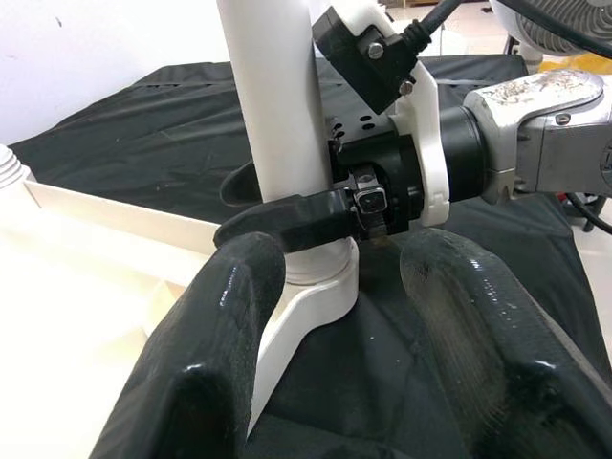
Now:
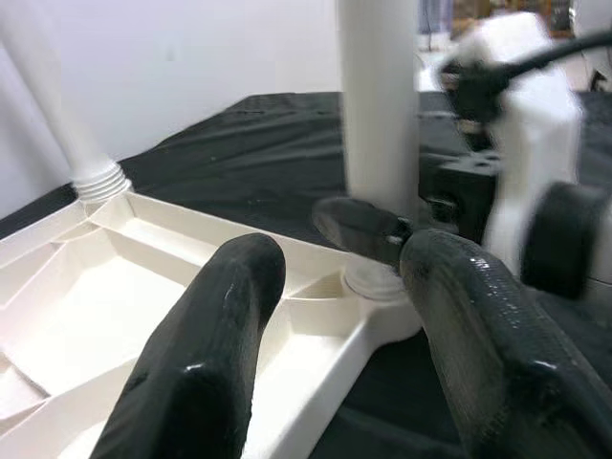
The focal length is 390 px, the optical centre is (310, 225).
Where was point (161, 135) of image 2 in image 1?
[57, 114]
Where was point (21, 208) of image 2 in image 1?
out of view
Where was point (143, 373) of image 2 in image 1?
on the gripper
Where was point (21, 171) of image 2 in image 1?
out of view
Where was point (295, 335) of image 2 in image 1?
hidden
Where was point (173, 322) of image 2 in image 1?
on the gripper
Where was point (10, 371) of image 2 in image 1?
out of view
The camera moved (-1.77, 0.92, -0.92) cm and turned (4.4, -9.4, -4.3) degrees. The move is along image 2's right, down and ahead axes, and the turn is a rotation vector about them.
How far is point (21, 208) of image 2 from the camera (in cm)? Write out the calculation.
Same point in image 1: out of view, so can't triangulate
Estimated depth ~ 48.5 cm
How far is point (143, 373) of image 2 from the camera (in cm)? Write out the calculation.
Same point in image 1: it moves with the camera, so can't triangulate
Estimated depth ~ 5.9 cm
